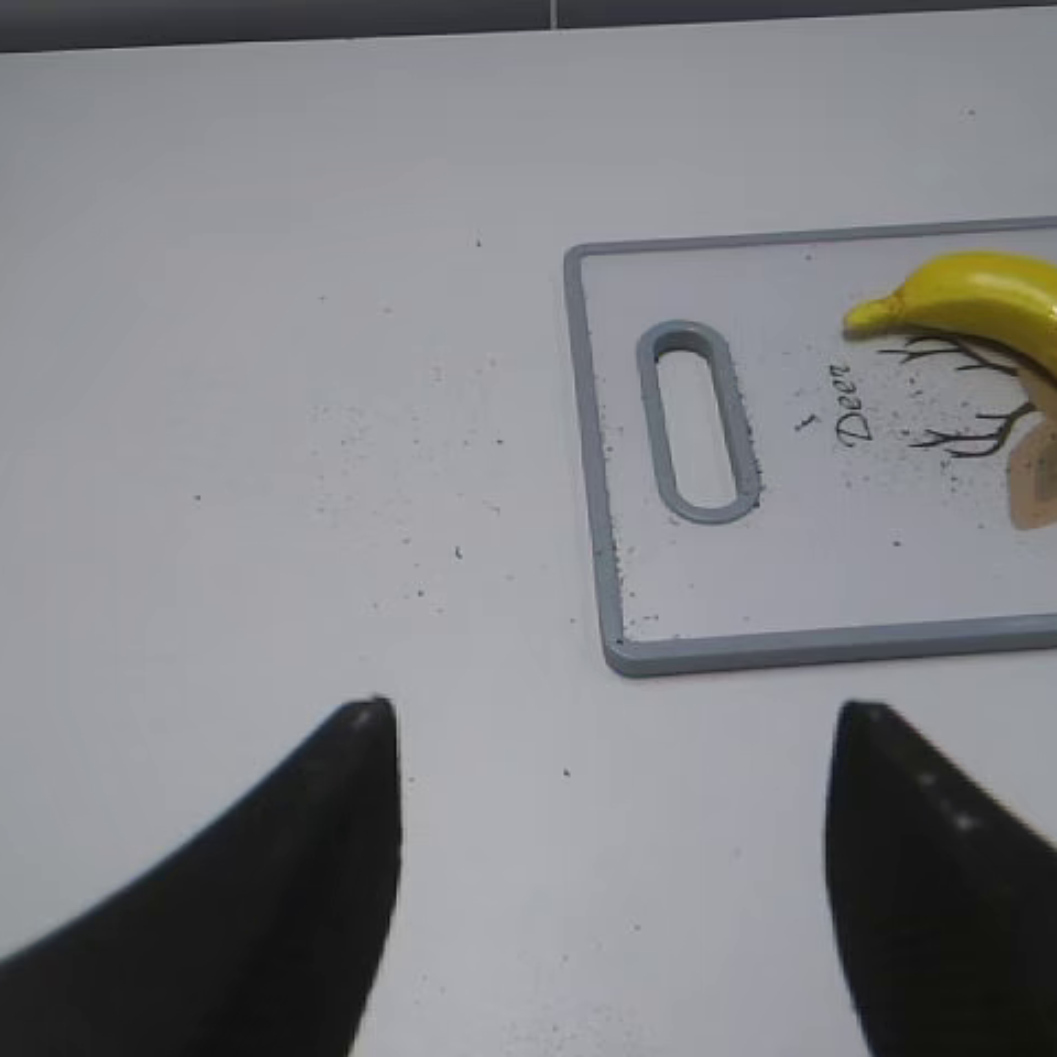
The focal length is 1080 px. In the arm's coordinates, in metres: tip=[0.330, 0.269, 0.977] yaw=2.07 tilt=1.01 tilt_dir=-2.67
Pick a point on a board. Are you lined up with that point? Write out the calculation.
Board: pixel (630, 507)
Spot straight below the gripper: below the image
Offset right in the image ≈ 0.020 m
Offset up in the image ≈ 0.201 m
Image right, in the arm's axes = (cos(yaw), sin(yaw)) = (cos(2.07), sin(2.07)) = (-0.479, 0.878)
Image up, in the arm's axes = (-sin(yaw), cos(yaw)) = (-0.878, -0.479)
Move = offset right × image right + offset up × image up = 0.020 × (-0.479, 0.878) + 0.201 × (-0.878, -0.479) = (-0.186, -0.079) m
Goal = tip + move = (0.330, 0.269) + (-0.186, -0.079) = (0.144, 0.190) m
Length of the move = √((-0.186)² + (-0.079)²) = 0.202 m
Lined up (within 0.02 m)? 0.202 ≥ 0.02, so no
